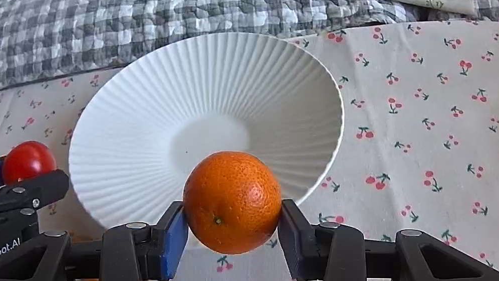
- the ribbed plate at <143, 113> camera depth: 327 millimeters
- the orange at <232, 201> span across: 35 millimeters
